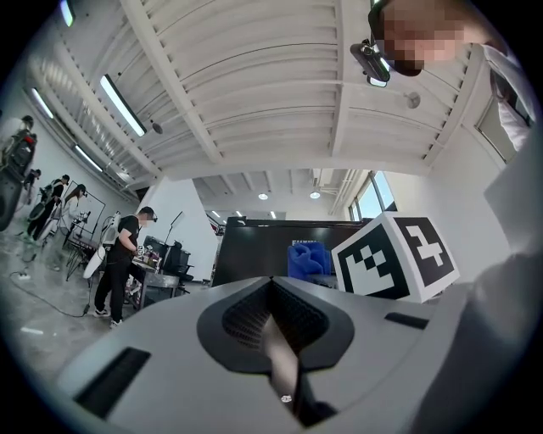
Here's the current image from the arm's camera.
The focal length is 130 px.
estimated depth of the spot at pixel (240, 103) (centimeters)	135.8
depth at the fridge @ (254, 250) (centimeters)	28.7
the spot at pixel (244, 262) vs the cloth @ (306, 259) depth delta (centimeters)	7.6
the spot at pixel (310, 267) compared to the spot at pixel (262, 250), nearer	spot at pixel (310, 267)
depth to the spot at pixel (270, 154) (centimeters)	198.3
